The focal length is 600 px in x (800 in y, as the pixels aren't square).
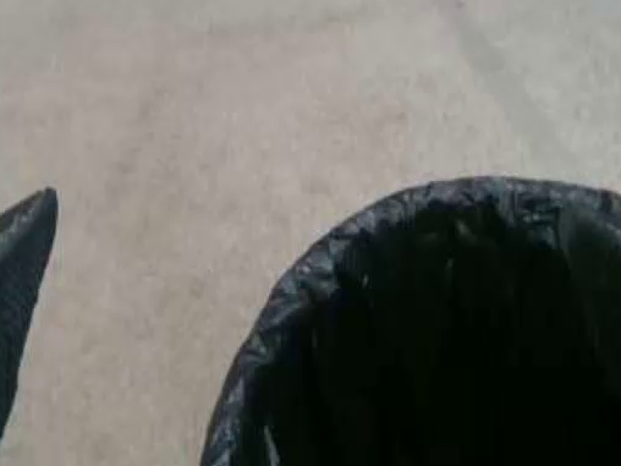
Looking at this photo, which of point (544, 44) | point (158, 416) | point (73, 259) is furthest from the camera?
point (544, 44)

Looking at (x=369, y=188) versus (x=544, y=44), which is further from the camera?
(x=544, y=44)

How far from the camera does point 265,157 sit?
0.720m

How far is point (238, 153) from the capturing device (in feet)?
2.372

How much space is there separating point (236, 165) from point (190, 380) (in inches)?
9.91

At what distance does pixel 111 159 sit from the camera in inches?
28.11

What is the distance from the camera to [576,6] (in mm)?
974

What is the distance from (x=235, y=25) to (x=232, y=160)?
286 millimetres

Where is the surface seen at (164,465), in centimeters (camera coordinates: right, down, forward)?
(-11.7, 13.8, 46.2)

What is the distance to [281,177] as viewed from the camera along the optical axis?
692 millimetres

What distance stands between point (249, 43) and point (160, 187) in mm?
291

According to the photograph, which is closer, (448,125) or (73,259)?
(73,259)

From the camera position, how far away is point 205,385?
51.1 centimetres

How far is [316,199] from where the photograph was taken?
0.671 m

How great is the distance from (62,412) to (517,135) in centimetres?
56.7

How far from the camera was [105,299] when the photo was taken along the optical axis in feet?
1.873

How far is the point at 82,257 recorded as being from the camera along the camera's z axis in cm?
60.5

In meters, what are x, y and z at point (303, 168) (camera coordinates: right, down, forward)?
(-0.011, -0.057, 0.706)

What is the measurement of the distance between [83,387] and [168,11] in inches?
23.45

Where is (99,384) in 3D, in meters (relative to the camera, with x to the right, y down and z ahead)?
(-0.187, 0.101, 0.508)

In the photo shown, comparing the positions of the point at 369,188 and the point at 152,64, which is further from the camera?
the point at 152,64

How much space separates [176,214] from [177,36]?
0.340 meters

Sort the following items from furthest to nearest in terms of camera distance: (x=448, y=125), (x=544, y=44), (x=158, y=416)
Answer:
(x=544, y=44), (x=448, y=125), (x=158, y=416)
